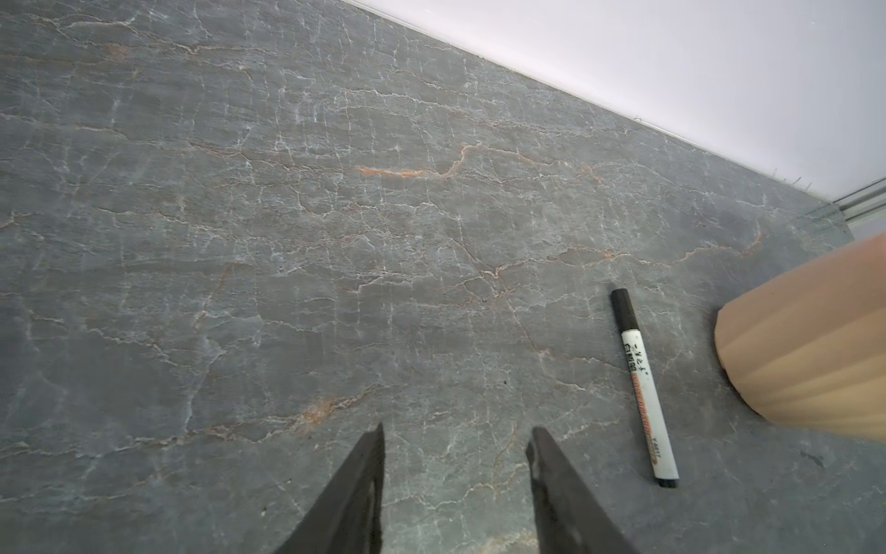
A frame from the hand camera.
Query: Fingertips: closer than 500 mm to the white pen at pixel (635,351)?
Result: Yes
Query: Looking at the image, how far left or right of the fingertips is the glossy black cap at pixel (623,308)? [millimetres] Reply in plain English.
Result: 149 mm to the right to line up with the glossy black cap at pixel (623,308).
Query: Teleop check — nudging the hand 310 mm forward, would it still be short of the glossy black cap at pixel (623,308)?
Result: No
